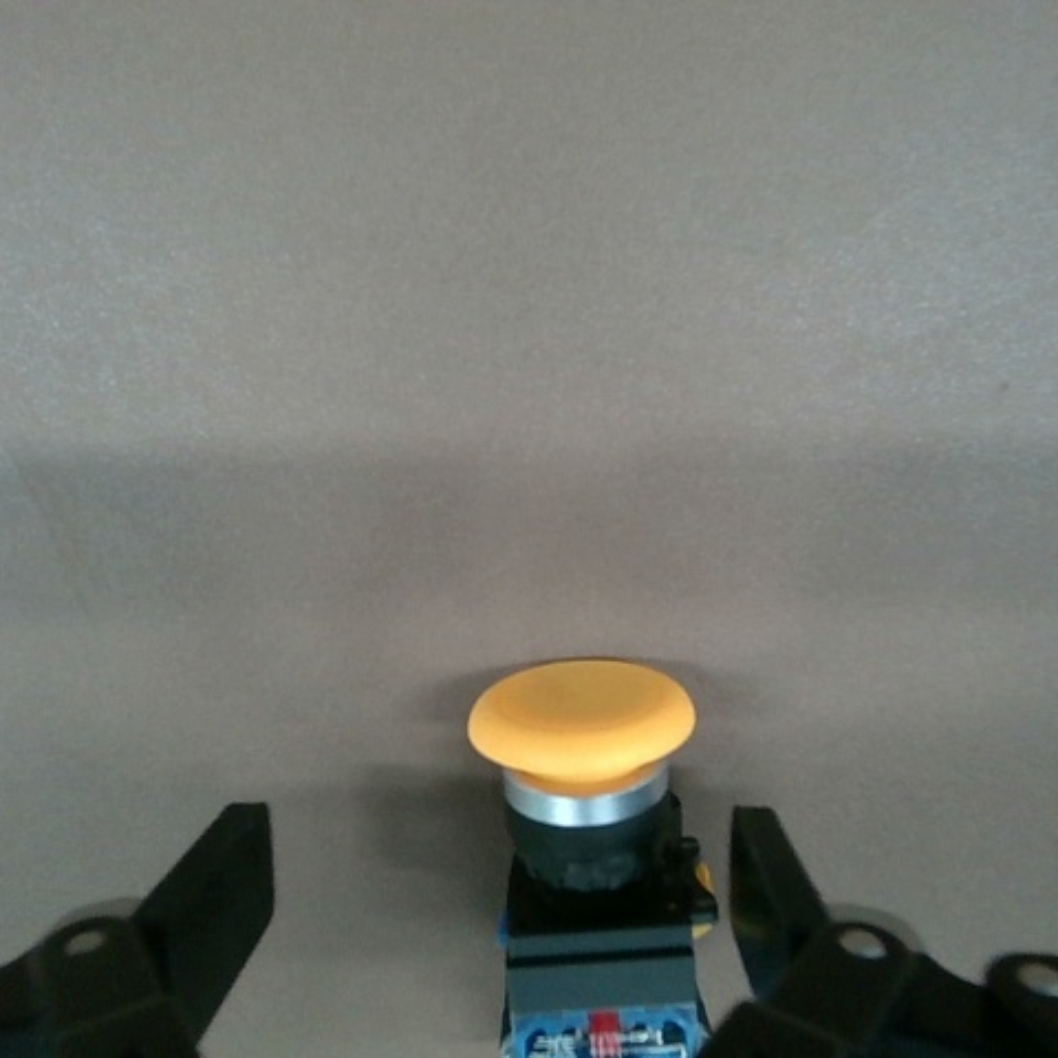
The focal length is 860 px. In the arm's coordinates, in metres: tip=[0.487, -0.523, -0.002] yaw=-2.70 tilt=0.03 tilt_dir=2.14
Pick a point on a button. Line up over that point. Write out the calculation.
Button: at (587, 827)
Where the gripper would land: (499, 861)
Error right in the image ≈ 0.016 m
Error up in the image ≈ 0.017 m
Image right, in the arm's axes = (cos(yaw), sin(yaw)) = (cos(-2.70), sin(-2.70)) = (-0.904, -0.427)
Image up, in the arm's axes = (-sin(yaw), cos(yaw)) = (0.427, -0.904)
Move = error right × image right + error up × image up = 0.016 × (-0.904, -0.427) + 0.017 × (0.427, -0.904) = (-0.007, -0.022) m
Goal = tip + move = (0.487, -0.523) + (-0.007, -0.022) = (0.480, -0.545) m
Distance to move = √((-0.007)² + (-0.022)²) = 0.023 m
Lined up already (within 0.02 m)? 0.023 ≥ 0.02, so no
